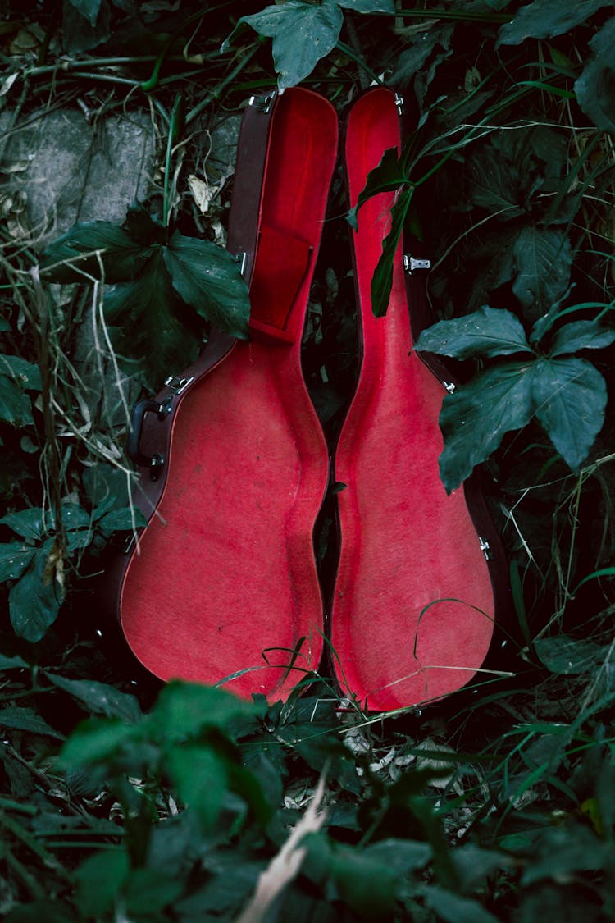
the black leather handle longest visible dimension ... 0.4 ft
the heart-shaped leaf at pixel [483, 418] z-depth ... 6.3 ft
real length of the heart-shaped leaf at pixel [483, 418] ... 0.7 ft
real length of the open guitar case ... 3.4 ft
